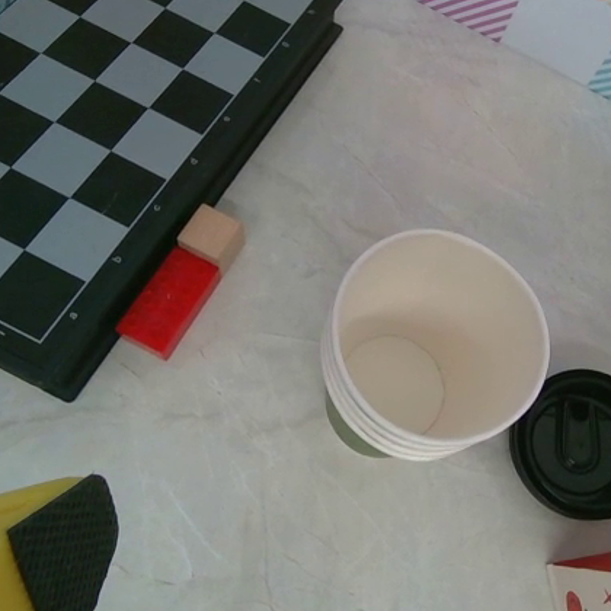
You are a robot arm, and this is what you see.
1. If the image were mistakenly rotated 180 degrees, which side of centre would the tan block at pixel [210, 232] land on, left or right?
right
2. If you index the photo as a matrix with rows counted from the top, does the tan block at pixel [210, 232] sit in a later row than the loose black lid?
no
3. Of the loose black lid or the tan block at pixel [210, 232], which would a left-moving sweep hit last?
the tan block
4. Listing the loose black lid and the red block at pixel [169, 303] by position from left to right, someone accidentally reversed the order. Which ended up last, the loose black lid or the red block at pixel [169, 303]?
the red block
5. With sorted(objs, key=lambda o: o.x), would the red block at pixel [169, 303] appear before or after a detection at the image's centre column?
before
